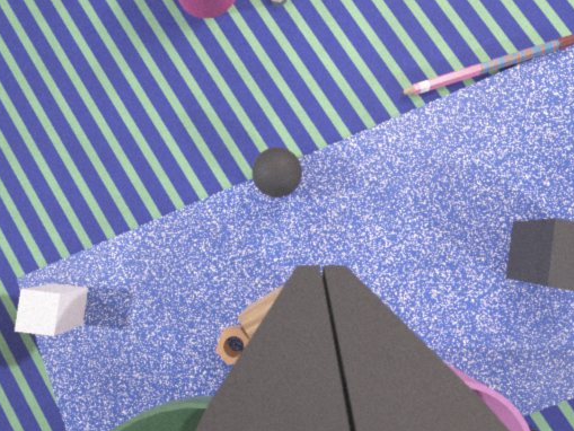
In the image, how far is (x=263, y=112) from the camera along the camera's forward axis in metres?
0.28

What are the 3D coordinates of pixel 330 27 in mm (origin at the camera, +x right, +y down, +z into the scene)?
(38, -165, 286)

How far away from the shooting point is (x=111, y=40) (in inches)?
11.79

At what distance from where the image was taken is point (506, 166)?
0.27 meters

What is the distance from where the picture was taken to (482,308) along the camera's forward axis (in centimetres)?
26.0

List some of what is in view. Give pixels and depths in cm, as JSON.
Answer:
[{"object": "nut", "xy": [224, 346], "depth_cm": 26.3}, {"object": "pencil", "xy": [491, 64], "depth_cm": 26.4}, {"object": "cube", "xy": [544, 253], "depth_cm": 22.3}, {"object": "ball", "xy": [276, 172], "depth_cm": 23.9}, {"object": "block", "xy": [51, 309], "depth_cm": 25.1}]

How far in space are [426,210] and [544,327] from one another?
127 mm

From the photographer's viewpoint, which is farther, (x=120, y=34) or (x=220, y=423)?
(x=120, y=34)

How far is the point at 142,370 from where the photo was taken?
275 millimetres

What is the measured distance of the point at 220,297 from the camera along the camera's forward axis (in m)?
0.28

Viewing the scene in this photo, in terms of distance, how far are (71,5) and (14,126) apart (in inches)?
4.93

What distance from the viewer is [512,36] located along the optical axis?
27.5cm

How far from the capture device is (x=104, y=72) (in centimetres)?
29.8

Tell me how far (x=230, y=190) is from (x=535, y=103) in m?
0.26

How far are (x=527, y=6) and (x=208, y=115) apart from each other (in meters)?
0.29

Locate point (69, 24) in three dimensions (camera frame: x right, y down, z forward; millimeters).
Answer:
(-202, -178, 303)

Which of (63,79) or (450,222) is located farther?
(63,79)

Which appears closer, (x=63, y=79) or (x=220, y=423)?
(x=220, y=423)
